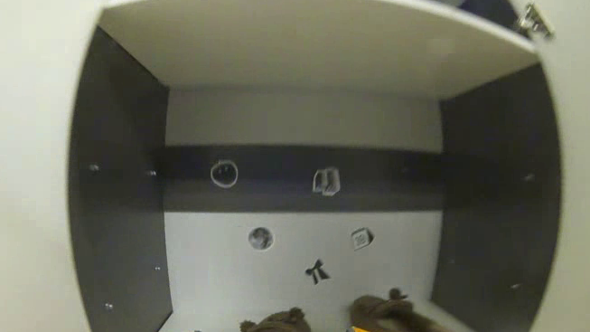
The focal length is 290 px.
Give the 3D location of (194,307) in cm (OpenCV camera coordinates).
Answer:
(-15.9, 24.9, 38.5)

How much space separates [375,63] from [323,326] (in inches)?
17.12

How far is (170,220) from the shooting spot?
397 millimetres

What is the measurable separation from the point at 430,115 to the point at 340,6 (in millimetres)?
324

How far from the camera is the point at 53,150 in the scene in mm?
151

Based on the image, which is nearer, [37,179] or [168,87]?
[37,179]

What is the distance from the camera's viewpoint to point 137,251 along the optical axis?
29.9 centimetres

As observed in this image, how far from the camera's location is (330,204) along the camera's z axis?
0.43 metres

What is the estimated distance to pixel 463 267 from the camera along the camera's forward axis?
0.38 meters

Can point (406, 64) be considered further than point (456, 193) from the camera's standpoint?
No

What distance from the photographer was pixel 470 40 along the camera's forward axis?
10.50 inches

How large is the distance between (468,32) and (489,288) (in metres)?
0.38

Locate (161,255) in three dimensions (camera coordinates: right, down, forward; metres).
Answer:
(-0.198, 0.144, 0.372)

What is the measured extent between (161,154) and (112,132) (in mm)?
146

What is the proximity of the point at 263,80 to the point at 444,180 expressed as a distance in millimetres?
364

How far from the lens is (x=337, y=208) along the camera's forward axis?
1.428 feet

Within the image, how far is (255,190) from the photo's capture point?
420 millimetres

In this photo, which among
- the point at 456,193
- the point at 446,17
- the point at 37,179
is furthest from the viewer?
the point at 456,193

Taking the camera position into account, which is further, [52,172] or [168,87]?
[168,87]

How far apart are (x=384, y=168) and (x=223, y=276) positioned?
0.32 meters

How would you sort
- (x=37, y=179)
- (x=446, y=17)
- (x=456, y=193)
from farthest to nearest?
(x=456, y=193)
(x=446, y=17)
(x=37, y=179)

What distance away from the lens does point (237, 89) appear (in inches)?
17.20

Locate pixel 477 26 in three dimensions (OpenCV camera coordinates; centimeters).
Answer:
(20.5, -19.0, 24.1)
